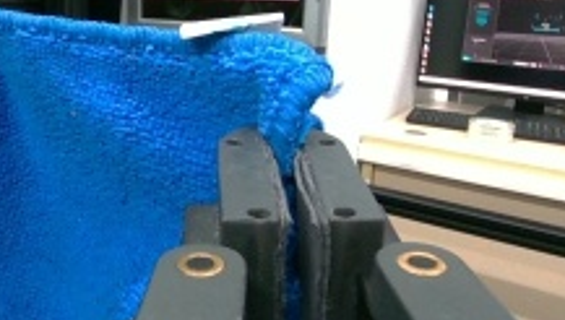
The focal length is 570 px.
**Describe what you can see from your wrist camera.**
My dark gripper jaws are pinching the edge of a bright blue, fuzzy cloth that hangs across the left side of the view. Behind it on the right, a monitor and a dark keyboard sit on a light-coloured desk.

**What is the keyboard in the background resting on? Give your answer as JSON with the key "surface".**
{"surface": "light-coloured desk"}

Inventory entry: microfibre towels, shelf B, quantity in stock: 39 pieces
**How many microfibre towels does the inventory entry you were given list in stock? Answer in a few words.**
39 pieces

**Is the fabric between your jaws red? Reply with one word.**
No

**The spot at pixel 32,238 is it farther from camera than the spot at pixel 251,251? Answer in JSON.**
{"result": true}

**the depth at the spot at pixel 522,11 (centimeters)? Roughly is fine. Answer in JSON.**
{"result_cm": 154}

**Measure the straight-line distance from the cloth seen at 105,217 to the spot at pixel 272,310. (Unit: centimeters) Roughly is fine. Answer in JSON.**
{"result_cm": 10}

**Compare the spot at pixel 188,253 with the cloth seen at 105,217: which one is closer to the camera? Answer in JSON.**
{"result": "spot at pixel 188,253"}

